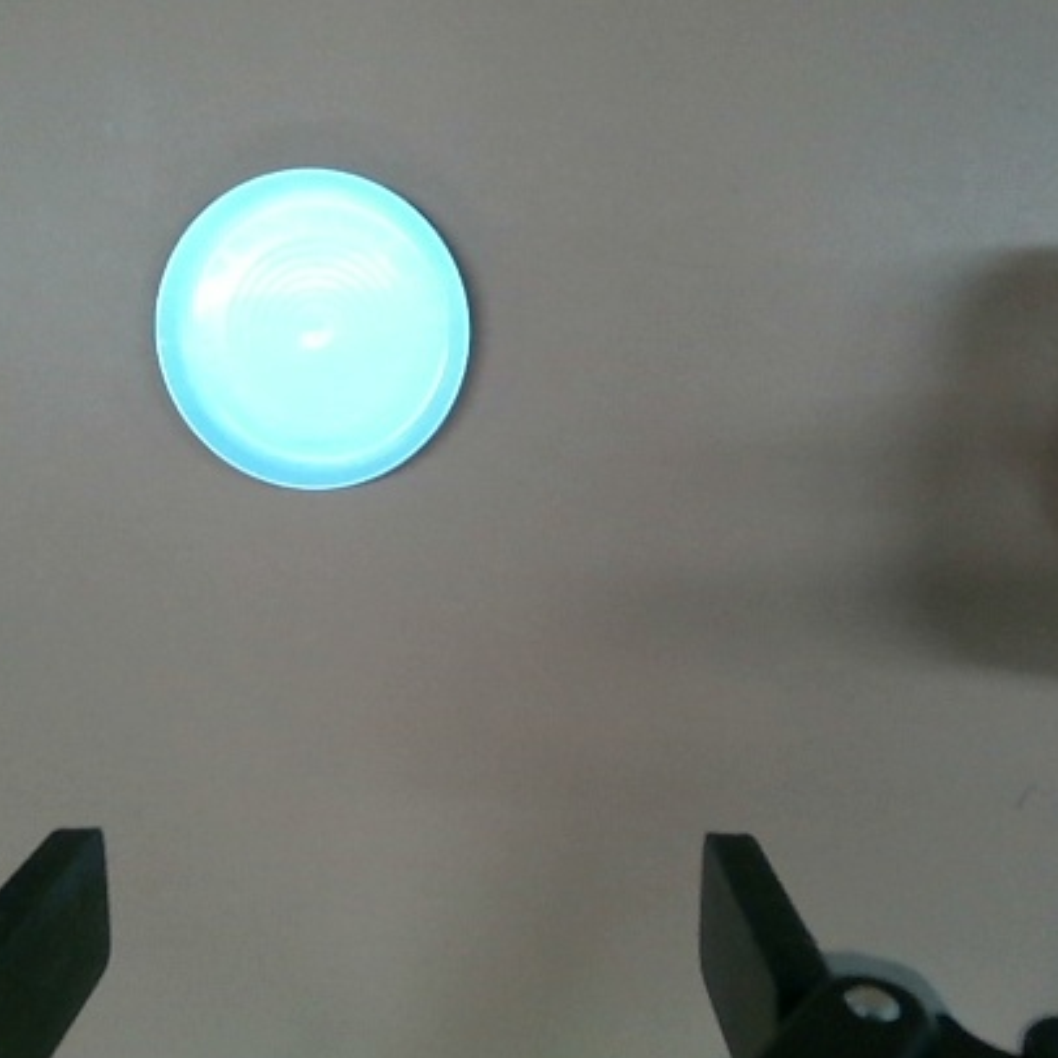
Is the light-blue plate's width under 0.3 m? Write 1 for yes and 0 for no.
1

